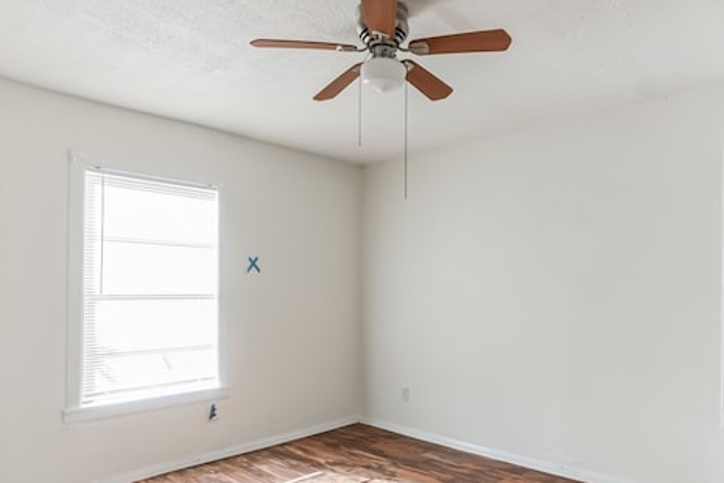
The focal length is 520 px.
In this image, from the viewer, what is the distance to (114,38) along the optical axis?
2770 mm

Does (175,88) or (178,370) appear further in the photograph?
(178,370)

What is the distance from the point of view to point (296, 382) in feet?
15.7

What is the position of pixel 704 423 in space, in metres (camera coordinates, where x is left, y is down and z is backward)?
(-2.13, 1.13, -3.00)

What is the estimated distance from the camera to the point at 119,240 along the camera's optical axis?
3.83 m

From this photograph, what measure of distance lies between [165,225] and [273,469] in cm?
202

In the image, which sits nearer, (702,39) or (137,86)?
(702,39)

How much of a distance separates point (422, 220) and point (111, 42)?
112 inches

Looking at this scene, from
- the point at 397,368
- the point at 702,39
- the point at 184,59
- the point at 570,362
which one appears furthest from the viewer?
the point at 397,368

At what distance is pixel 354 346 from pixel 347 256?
0.93 meters

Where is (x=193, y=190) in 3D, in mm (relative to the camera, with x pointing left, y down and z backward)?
(1311, -395, -4231)

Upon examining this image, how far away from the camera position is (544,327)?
12.6 feet

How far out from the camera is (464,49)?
216cm

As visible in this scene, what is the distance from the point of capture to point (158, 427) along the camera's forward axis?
3.91 m

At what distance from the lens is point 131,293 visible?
386 centimetres

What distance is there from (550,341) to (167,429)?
2943mm

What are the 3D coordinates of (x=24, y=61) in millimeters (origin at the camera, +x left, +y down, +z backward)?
(1882, -1006, -3121)

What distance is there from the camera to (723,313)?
297 cm

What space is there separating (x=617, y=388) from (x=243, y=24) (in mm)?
3219

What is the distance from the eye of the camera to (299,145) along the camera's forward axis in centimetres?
473

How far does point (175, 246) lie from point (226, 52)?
1.77 meters

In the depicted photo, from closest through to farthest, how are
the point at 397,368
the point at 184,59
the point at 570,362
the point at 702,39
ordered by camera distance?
the point at 702,39
the point at 184,59
the point at 570,362
the point at 397,368
